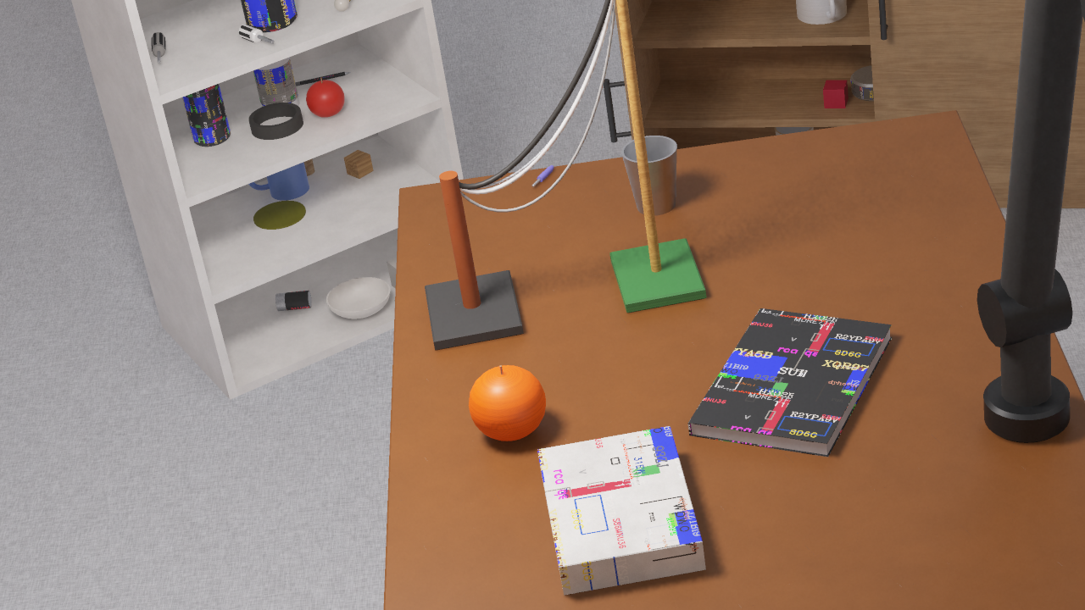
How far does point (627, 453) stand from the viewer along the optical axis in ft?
7.184

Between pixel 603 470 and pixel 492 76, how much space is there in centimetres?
265.0

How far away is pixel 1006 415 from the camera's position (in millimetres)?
2161

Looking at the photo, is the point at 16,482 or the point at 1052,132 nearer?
the point at 1052,132

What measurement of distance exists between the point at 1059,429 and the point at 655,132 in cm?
206.9

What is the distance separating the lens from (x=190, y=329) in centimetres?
385.0

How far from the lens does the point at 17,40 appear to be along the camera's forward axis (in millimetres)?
5260

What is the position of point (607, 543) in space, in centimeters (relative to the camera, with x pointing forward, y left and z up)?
(207.3, -6.2, -22.9)

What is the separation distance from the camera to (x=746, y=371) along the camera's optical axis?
91.15 inches

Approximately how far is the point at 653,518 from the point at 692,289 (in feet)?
1.453

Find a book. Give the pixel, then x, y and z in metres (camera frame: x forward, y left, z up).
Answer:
(792,382), at (2.286, -0.264, -0.082)

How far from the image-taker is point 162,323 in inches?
158.30

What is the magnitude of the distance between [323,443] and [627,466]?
154.2cm

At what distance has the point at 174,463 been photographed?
11.992ft

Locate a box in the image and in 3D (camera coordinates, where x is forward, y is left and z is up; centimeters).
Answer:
[620,511], at (211.2, -7.6, -20.2)

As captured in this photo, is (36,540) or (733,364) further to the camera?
(36,540)

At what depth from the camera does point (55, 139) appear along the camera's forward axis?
4768 millimetres

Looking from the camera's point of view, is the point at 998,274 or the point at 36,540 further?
the point at 36,540

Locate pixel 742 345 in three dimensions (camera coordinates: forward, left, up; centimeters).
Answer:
(235.8, -21.9, -4.4)
